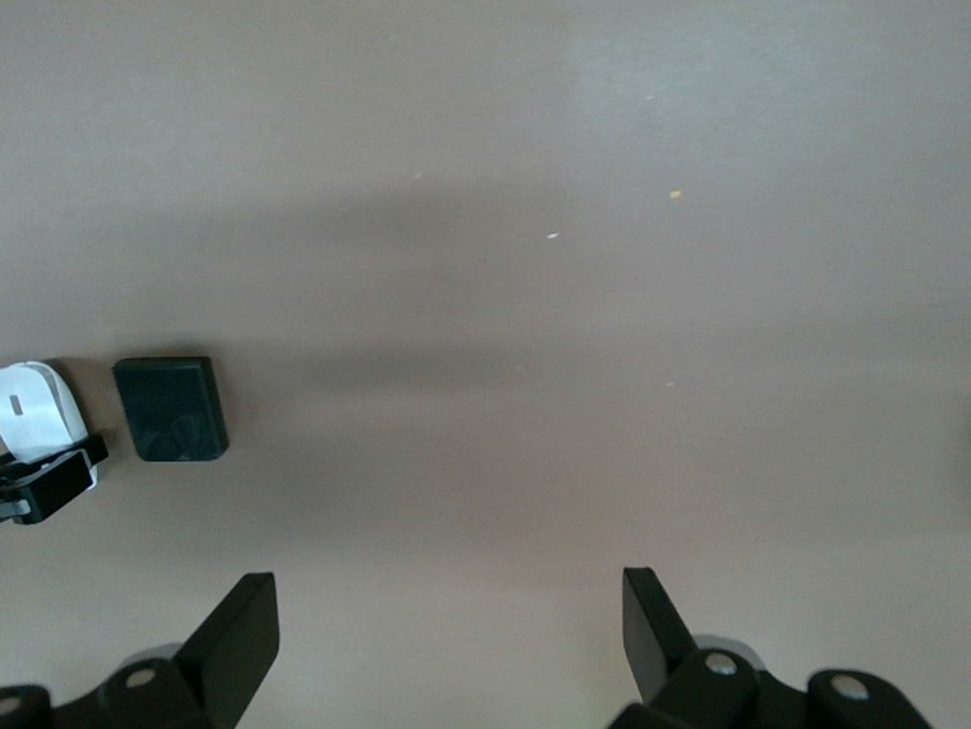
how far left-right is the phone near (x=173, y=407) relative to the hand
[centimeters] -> left 23
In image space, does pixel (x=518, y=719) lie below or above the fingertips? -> below
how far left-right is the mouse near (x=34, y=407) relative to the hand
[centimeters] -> left 33
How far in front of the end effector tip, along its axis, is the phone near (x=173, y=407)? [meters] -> 0.29
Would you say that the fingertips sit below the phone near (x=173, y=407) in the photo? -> yes
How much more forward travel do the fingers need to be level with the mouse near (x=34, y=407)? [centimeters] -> 28
